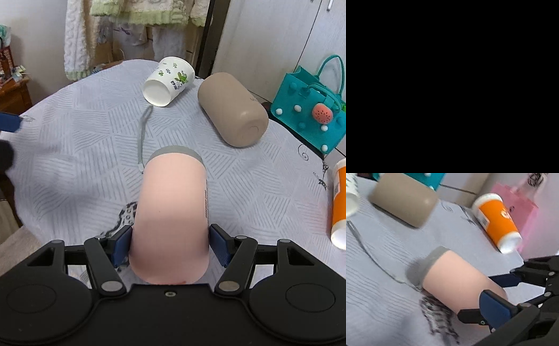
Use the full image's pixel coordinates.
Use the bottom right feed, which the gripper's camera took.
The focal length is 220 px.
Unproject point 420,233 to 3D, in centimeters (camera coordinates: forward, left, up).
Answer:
(39.6, 5.9, 4.8)

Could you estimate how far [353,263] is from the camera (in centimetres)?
26.4

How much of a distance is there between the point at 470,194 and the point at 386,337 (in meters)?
1.252

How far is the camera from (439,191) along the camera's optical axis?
3.990 ft

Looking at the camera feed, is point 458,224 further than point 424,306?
Yes

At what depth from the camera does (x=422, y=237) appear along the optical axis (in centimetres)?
39.2

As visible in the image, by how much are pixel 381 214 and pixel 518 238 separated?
0.312 meters

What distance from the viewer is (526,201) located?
981 millimetres

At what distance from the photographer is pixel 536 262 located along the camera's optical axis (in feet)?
0.905

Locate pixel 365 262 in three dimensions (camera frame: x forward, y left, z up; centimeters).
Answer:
(27.7, 11.6, -0.5)

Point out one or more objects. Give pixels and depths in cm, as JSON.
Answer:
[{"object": "cup", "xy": [453, 279], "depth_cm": 26.2}]

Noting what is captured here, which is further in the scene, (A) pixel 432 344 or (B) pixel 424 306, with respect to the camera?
(B) pixel 424 306

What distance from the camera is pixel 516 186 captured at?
1.068 meters

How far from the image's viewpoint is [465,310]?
253 millimetres

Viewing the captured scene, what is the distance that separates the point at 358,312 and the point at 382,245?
0.128 meters

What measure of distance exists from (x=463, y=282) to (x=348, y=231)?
18.6cm

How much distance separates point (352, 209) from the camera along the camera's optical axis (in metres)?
0.315

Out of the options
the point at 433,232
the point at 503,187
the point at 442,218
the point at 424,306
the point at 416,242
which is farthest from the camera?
the point at 503,187
